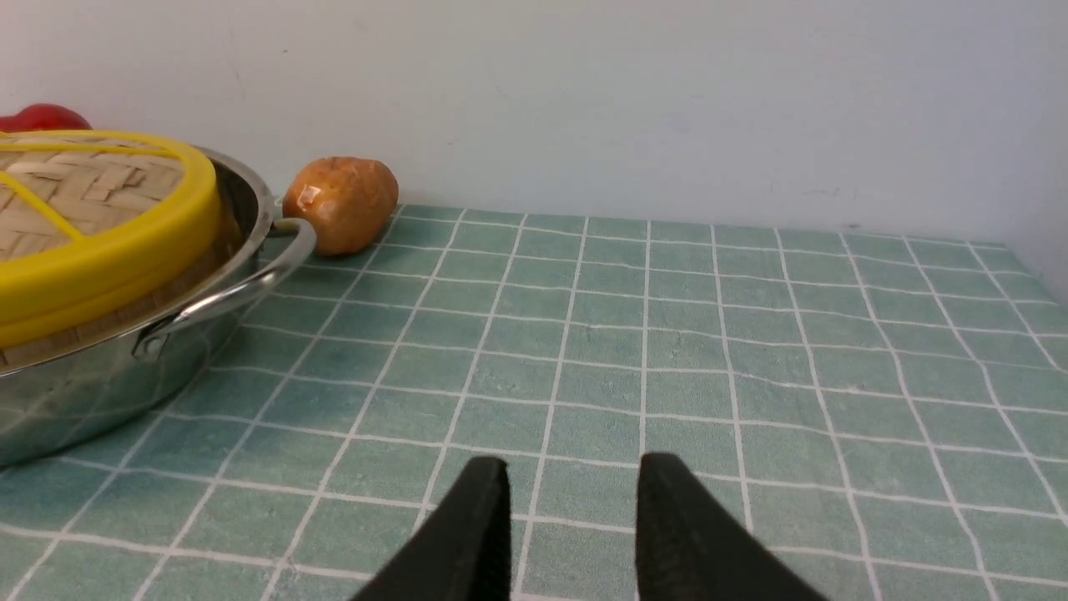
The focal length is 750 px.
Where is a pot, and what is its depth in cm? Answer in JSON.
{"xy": [72, 395], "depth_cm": 30.3}
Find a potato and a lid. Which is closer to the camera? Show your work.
Potato: pixel (343, 193), depth ~ 45.9 cm
Lid: pixel (109, 194), depth ~ 35.1 cm
Comparison: 35.1 < 45.9
Closer: lid
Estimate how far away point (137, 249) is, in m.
0.311
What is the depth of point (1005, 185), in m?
0.502
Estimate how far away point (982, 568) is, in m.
0.290
